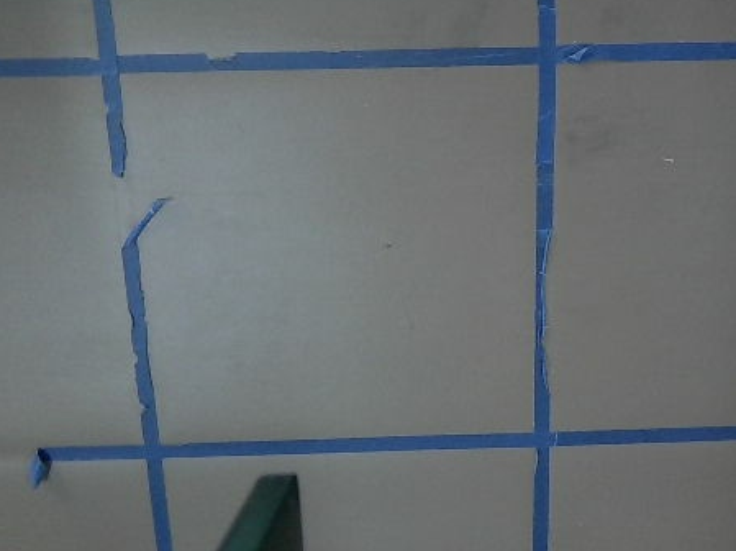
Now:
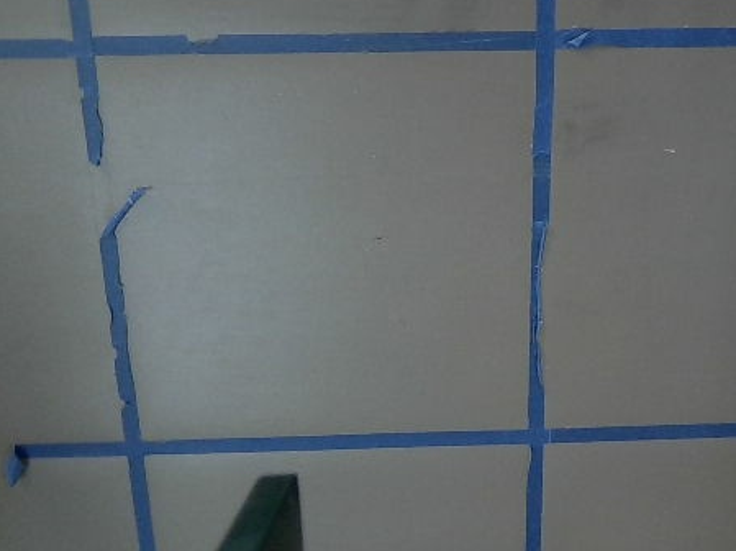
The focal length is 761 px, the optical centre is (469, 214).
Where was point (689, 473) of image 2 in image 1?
[692, 476]
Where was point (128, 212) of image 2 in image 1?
[149, 222]
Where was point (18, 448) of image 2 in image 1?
[42, 451]
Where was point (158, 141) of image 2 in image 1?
[178, 154]
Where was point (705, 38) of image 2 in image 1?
[701, 52]
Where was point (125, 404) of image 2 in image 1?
[145, 408]
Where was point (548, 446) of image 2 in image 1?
[554, 449]
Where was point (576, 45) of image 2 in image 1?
[576, 59]
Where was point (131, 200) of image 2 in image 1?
[153, 211]
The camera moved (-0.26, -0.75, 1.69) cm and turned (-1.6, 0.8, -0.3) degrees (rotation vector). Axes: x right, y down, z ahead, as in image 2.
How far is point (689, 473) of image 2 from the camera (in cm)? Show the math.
In image 1: (692, 476)
Lens distortion: small
Corrected for the turn = (692, 476) rotated by (1.6, -0.8, 0.3) degrees = (677, 453)
Disparity in y = 453 − 473 = -20 px
Pixels from centre = 453 − 214 = 239 px
Depth = (focal length × move down − pixels from centre × move ahead) ÷ disparity = (761 × (-0.75) − 239 × 1.69) ÷ (-20) = (-570.75 − 403.91) ÷ (-20) = -974.66 ÷ (-20) = 48.7 cm
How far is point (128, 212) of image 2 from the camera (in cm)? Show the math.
In image 1: (149, 222)
Lens distortion: small
Corrected for the turn = (149, 222) rotated by (1.6, -0.8, 0.3) degrees = (136, 199)
Disparity in y = 199 − 212 = -13 px
Pixels from centre = 199 − 214 = -15 px
Depth = (focal length × move down − pixels from centre × move ahead) ÷ disparity = (761 × (-0.75) − (-15) × 1.69) ÷ (-13) = (-570.75 − (-25.35)) ÷ (-13) = -545.4 ÷ (-13) = 42.0 cm
